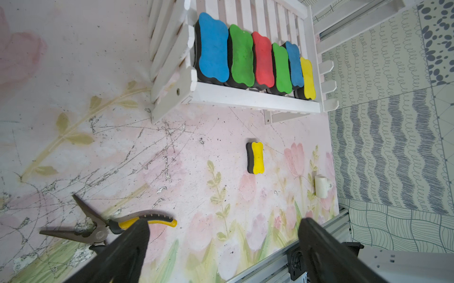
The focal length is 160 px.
Relative to my fingers, the blue-topped eraser near (292, 48) is on my right.
Relative to my fingers, the yellow eraser near (254, 147) is on my right.
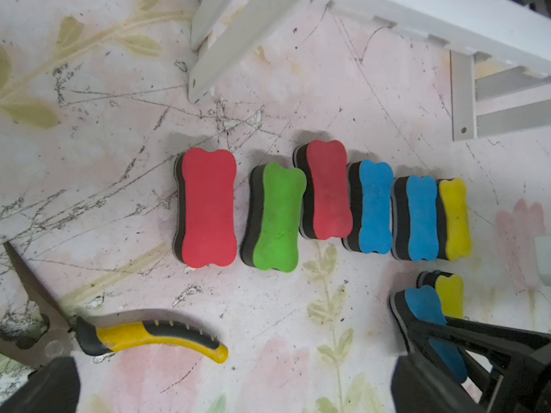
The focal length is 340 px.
Relative to my fingers, the green eraser near (277, 185) is on my right.
Relative to my fingers, the yellow-handled pliers near (97, 341) is on my left.
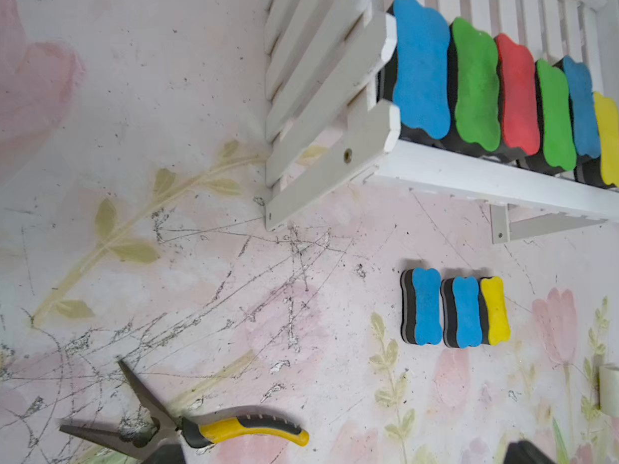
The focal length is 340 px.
Relative to my fingers, the yellow eraser near (496, 332) is on my right.
Relative to my fingers, the blue-topped eraser near (577, 70) is on my right.
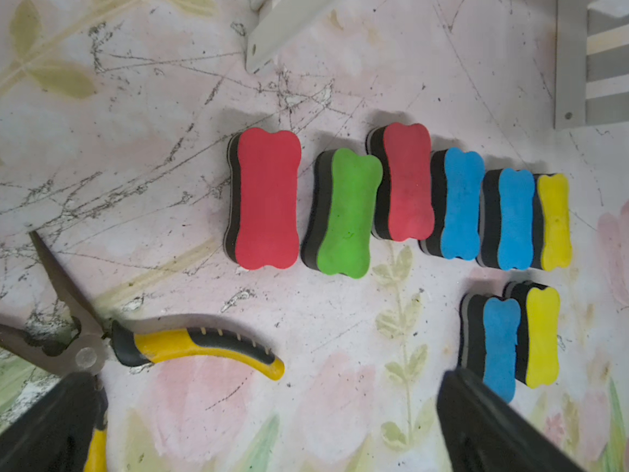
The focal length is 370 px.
Relative to my fingers, the green eraser near (348, 175) is on my right.
Relative to my fingers, the yellow-handled pliers near (138, 348) is on my left.
